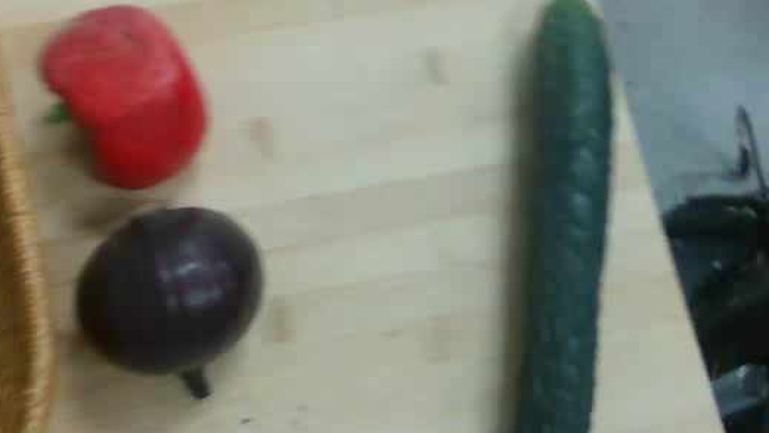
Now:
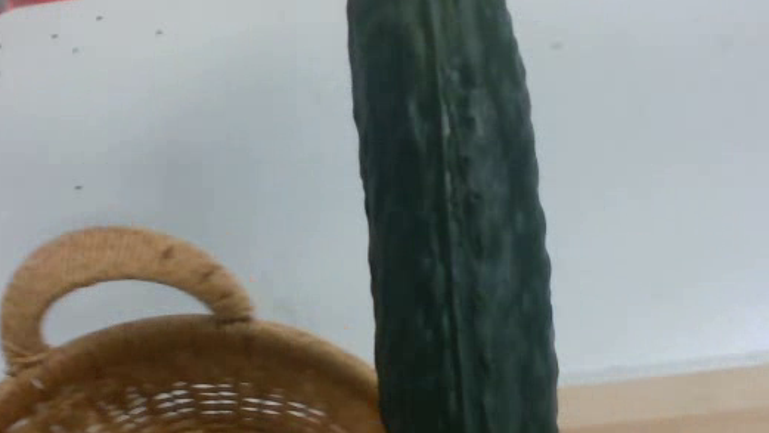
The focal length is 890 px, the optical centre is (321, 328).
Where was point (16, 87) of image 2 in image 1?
out of view
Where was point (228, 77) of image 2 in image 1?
out of view
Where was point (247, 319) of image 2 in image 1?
out of view
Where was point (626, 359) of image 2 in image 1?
out of view
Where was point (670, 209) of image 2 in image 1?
out of view
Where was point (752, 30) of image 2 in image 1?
out of view
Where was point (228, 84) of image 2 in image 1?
out of view
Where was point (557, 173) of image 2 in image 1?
out of view
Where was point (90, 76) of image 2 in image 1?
out of view
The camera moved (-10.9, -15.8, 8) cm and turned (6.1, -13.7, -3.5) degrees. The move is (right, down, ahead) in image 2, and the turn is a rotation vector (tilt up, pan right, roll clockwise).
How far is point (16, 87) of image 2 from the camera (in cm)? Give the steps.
In image 1: out of view, so can't triangulate
Estimated depth ≈ 54.1 cm
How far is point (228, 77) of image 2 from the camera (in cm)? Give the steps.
In image 1: out of view, so can't triangulate
Estimated depth ≈ 51.6 cm
